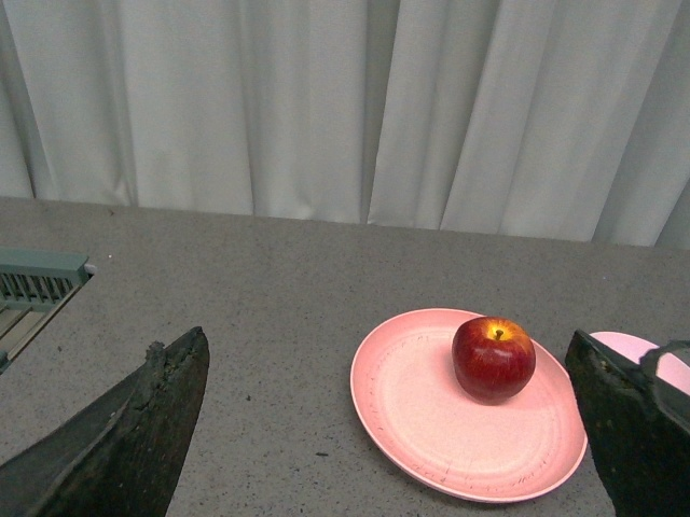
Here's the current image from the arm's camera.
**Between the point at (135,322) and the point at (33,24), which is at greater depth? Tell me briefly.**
That's the point at (33,24).

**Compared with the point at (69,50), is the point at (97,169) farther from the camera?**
Yes

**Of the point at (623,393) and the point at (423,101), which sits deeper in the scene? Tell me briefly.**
The point at (423,101).

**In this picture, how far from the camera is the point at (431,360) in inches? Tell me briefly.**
That's 18.8 in.

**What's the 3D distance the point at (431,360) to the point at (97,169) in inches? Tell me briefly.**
Close to 24.8 in.

